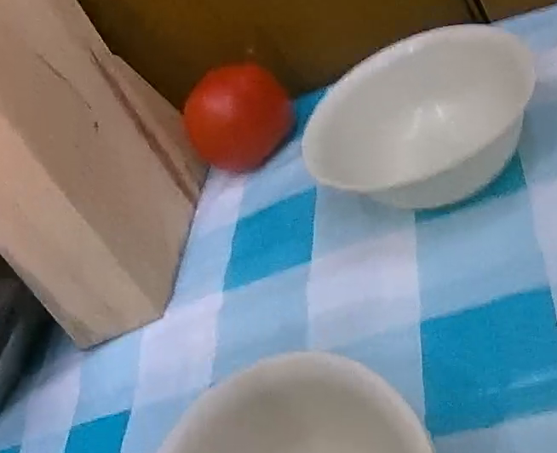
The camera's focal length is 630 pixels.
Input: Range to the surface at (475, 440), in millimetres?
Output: 204 millimetres
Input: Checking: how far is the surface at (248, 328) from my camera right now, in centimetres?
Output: 31.2 centimetres
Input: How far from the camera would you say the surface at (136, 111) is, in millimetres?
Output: 399 millimetres
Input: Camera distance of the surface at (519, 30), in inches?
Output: 14.1 inches
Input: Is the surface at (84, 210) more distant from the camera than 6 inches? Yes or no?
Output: yes
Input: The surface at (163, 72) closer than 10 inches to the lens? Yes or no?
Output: no
